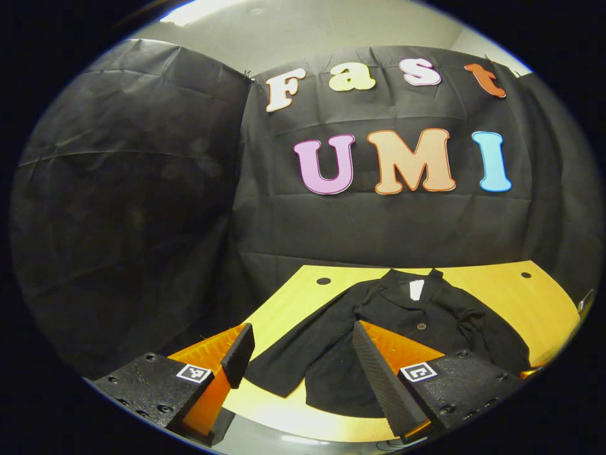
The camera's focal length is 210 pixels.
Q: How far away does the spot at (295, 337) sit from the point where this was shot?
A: 38.2 centimetres
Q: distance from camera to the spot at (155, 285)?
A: 52.7 centimetres
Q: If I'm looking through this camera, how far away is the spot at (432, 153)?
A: 60.9 centimetres
